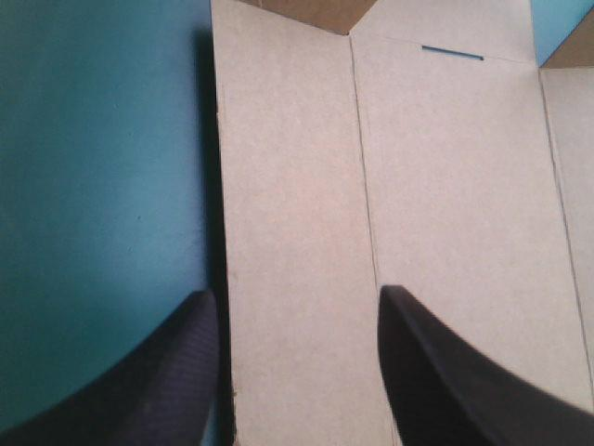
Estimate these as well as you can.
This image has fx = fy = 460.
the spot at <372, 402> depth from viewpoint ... 24.2 cm
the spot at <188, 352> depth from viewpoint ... 9.2 cm
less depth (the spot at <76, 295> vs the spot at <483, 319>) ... the spot at <76, 295>
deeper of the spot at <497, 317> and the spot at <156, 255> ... the spot at <497, 317>
